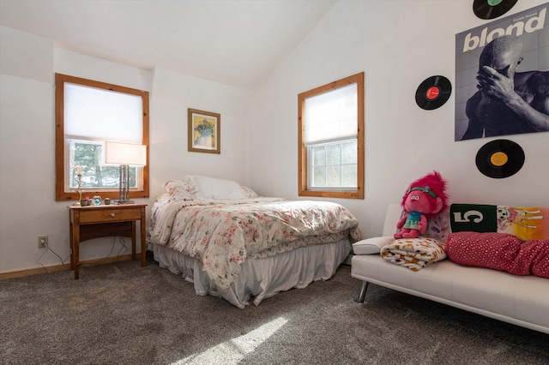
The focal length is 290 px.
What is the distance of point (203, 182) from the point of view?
362cm

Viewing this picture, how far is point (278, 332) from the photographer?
5.69ft

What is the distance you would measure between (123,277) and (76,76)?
2.18 m

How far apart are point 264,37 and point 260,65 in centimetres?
49

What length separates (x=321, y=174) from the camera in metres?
3.61

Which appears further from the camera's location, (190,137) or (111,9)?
(190,137)

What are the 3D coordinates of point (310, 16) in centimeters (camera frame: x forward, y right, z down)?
(342, 43, -194)

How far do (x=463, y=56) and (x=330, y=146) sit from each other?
153 centimetres

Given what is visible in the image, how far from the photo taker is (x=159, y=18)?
296 centimetres

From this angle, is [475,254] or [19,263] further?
[19,263]

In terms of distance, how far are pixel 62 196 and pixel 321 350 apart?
2.98m

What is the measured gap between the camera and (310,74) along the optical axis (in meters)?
3.62

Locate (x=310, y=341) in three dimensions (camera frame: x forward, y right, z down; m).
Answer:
(1.64, 0.20, 0.89)

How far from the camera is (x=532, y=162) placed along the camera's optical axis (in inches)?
81.0

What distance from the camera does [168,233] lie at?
2.81 m

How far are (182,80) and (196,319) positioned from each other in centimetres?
298

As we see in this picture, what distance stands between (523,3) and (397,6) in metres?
1.01

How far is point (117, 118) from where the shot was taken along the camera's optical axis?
3.40 meters

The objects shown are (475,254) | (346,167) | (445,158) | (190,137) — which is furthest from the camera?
(190,137)

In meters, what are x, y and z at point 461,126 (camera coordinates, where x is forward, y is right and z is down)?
(2.38, 1.52, -0.46)

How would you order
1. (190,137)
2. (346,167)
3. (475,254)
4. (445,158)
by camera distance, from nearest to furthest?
1. (475,254)
2. (445,158)
3. (346,167)
4. (190,137)

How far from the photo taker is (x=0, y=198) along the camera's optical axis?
274 cm

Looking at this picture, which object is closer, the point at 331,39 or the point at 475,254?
the point at 475,254
